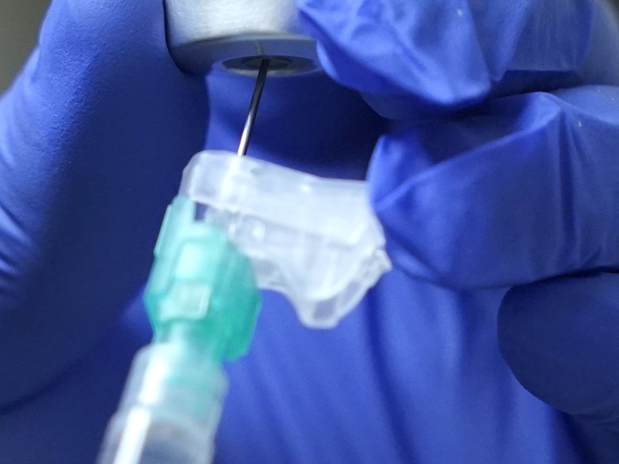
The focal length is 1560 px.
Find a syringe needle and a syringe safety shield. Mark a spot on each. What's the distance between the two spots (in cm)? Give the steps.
Syringe needle: at (253, 107), depth ≈ 14.0 cm
Syringe safety shield: at (294, 230), depth ≈ 13.1 cm
Difference across the image ≈ 1.0 cm
Depth difference = 14.0 - 13.1 = 0.9 cm
Straight-line distance = √(difference across the image² + depth difference²) = √(1.0² + 0.9²) = 1.3 cm
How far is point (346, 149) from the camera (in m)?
0.18
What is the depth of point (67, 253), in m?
0.16
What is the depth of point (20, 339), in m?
0.16
